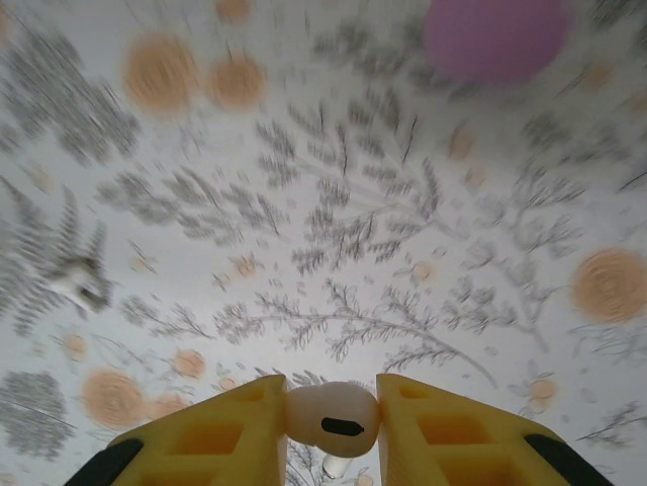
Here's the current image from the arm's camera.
Input: How far is the flower-printed table at 354,253 from me, looking through this camera? In centimeters, please.
Output: 21.3
Input: is the point at 533,390 nearer to camera compared to the point at 260,419
Reply YES or NO.
Output: NO
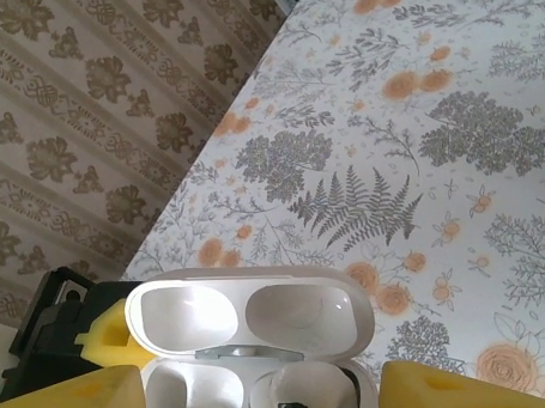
Input: How far is the point at 331,120 from me, looking through this camera? In centimeters, please.
Output: 58.6
Input: is the point at 222,163 nearer to camera compared to the charging case at 250,329
Reply YES or NO.
Output: NO
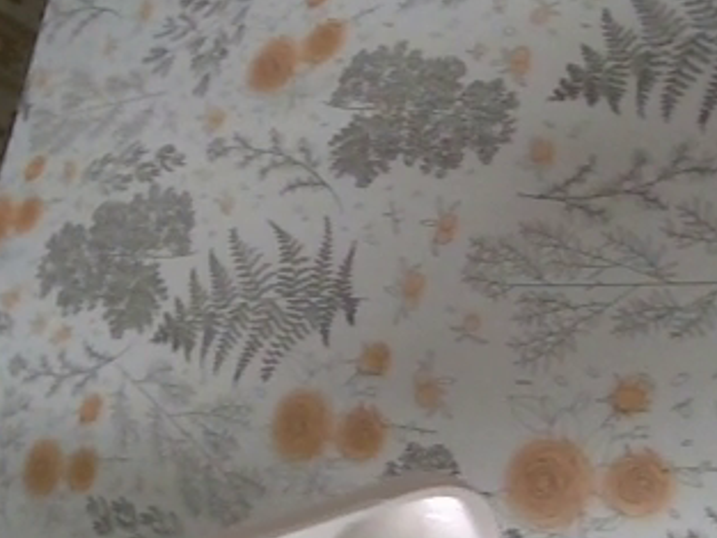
Input: How far is the point at 209,131 from me, looking through this camera? In centimeters, please.
Output: 60.5
Input: is the point at 468,202 nearer to camera compared to the point at 328,127
Reply YES or NO.
Output: YES
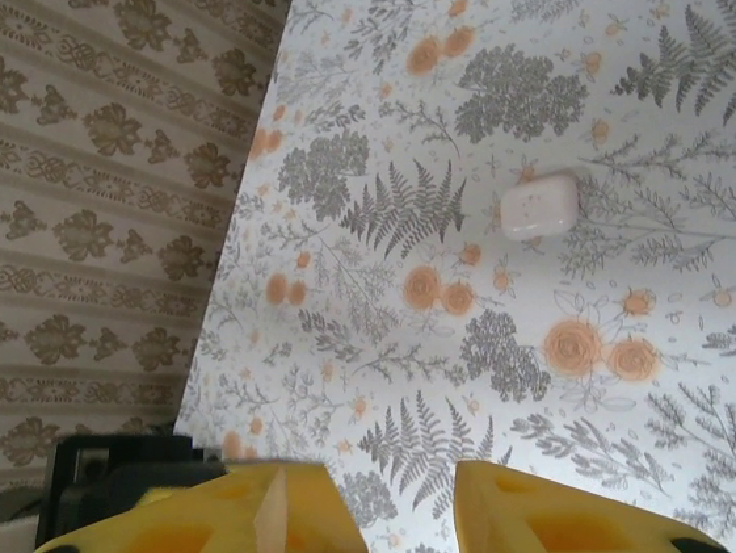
Input: How far is the point at 253,426 from me, looking through this camera? In centimeters, please.
Output: 60.1
Input: is the point at 606,47 nearer to camera compared to the point at 162,118
Reply YES or NO.
Output: YES
